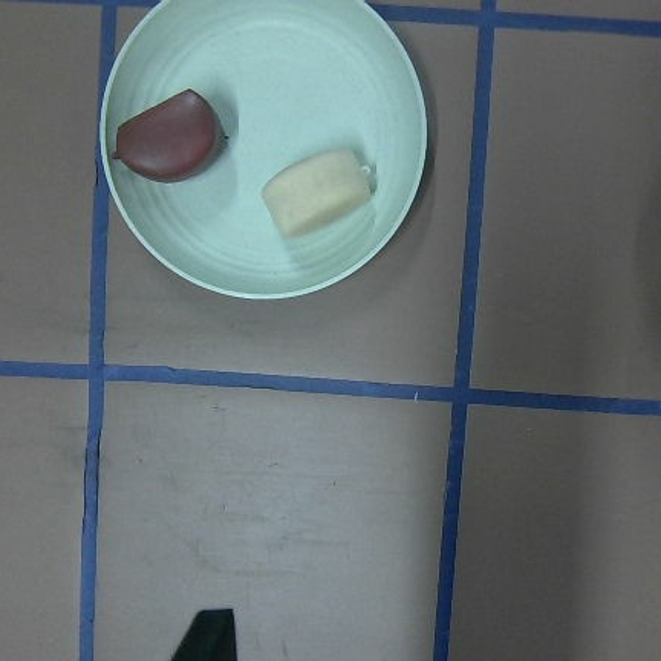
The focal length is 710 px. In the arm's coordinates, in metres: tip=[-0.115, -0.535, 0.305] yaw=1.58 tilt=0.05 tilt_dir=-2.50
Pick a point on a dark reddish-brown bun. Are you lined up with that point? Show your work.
Dark reddish-brown bun: at (170, 135)
Spot straight below the gripper: (426, 427)
Offset right in the picture ≈ -0.150 m
Offset up in the picture ≈ 0.179 m
Picture right, in the arm's axes = (cos(yaw), sin(yaw)) = (cos(1.58), sin(1.58)) = (-0.009, 1.000)
Picture up, in the arm's axes = (-sin(yaw), cos(yaw)) = (-1.000, -0.009)
Move = offset right · picture right + offset up · picture up = -0.150 · (-0.009, 1.000) + 0.179 · (-1.000, -0.009) = (-0.178, -0.152) m
Goal = tip + move = (-0.115, -0.535) + (-0.178, -0.152) = (-0.293, -0.687) m
Distance to move = √((-0.178)² + (-0.152)²) = 0.234 m
Lined up (within 0.02 m)? 0.234 ≥ 0.02, so no
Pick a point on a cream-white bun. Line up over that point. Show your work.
Cream-white bun: at (317, 193)
Spot straight below the gripper: (426, 427)
Offset right in the picture ≈ -0.065 m
Offset up in the picture ≈ 0.146 m
Picture right, in the arm's axes = (cos(yaw), sin(yaw)) = (cos(1.58), sin(1.58)) = (-0.009, 1.000)
Picture up, in the arm's axes = (-sin(yaw), cos(yaw)) = (-1.000, -0.009)
Move = offset right · picture right + offset up · picture up = -0.065 · (-0.009, 1.000) + 0.146 · (-1.000, -0.009) = (-0.145, -0.066) m
Goal = tip + move = (-0.115, -0.535) + (-0.145, -0.066) = (-0.260, -0.601) m
Distance to move = √((-0.145)² + (-0.066)²) = 0.159 m
Lined up to begin with (within 0.02 m)? 0.159 ≥ 0.02, so no
